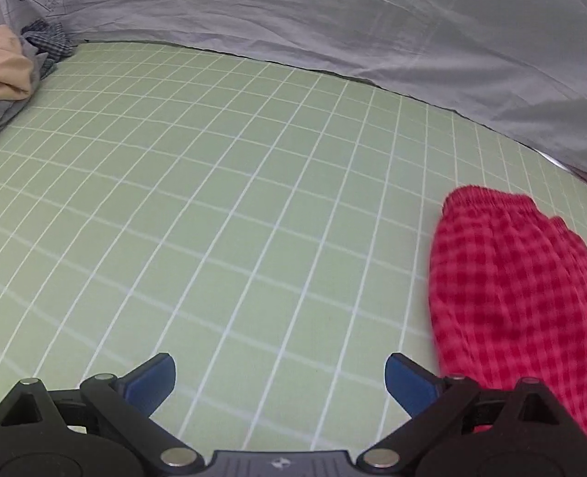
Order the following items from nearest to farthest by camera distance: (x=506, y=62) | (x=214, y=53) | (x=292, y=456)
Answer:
(x=292, y=456) → (x=506, y=62) → (x=214, y=53)

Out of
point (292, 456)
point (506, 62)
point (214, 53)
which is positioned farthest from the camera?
point (214, 53)

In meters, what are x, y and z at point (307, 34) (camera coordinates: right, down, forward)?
(0.022, -0.296, 0.430)

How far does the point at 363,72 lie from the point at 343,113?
0.276ft

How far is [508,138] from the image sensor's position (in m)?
0.462

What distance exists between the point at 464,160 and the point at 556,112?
18.3cm

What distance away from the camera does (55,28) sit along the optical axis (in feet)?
1.528

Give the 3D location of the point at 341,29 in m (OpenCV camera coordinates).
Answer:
(0.068, -0.292, 0.409)

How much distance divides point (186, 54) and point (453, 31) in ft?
1.344

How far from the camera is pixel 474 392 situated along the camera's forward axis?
3.01 inches

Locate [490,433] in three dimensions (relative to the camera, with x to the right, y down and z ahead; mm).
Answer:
(43, 41, 55)

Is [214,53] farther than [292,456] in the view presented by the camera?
Yes

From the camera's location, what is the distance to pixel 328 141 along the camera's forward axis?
401 millimetres

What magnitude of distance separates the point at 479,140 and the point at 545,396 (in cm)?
47.8

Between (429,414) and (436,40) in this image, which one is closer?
(429,414)

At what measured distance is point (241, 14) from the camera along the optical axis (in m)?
0.429

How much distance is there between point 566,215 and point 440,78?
0.282 meters

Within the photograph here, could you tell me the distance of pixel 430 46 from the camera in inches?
15.09

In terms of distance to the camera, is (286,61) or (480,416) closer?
(480,416)

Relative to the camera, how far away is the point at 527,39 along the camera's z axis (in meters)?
0.312

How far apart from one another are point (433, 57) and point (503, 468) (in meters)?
0.484

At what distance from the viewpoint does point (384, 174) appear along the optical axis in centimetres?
38.0

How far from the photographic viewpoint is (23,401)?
0.062 meters
